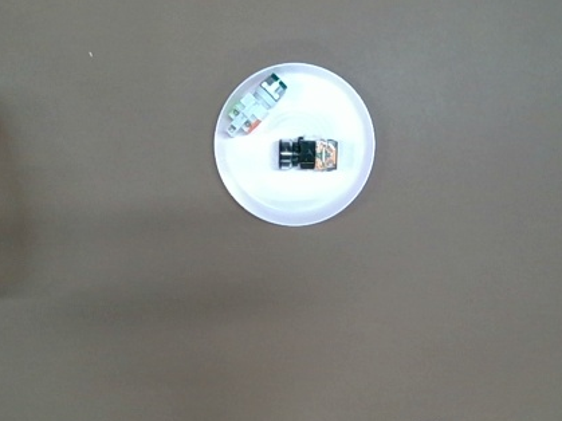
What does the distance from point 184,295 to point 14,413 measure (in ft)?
0.95

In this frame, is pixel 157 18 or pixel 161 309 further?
pixel 161 309

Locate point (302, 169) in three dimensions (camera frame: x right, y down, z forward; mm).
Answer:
(25, -47, 610)

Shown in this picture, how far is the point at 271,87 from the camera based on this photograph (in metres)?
0.58

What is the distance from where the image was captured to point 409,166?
61.5 centimetres

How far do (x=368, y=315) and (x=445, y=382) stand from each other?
137mm

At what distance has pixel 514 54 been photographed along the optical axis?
59.3cm

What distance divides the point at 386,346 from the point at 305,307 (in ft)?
0.38

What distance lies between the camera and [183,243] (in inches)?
25.16

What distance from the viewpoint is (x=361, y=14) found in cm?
59.5

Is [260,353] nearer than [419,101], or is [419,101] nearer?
[419,101]

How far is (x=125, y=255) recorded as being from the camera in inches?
25.34

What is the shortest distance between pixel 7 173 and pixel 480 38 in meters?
0.58

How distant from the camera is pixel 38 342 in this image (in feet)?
2.18

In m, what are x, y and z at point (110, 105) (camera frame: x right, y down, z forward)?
(-0.199, -0.122, 0.620)

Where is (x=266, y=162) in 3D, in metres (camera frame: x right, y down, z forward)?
(-0.017, -0.055, 0.618)

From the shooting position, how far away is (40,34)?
0.61m

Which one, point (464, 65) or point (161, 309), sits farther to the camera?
point (161, 309)

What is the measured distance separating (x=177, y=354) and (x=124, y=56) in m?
0.37

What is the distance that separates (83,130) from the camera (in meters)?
0.62

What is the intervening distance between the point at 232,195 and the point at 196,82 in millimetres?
136
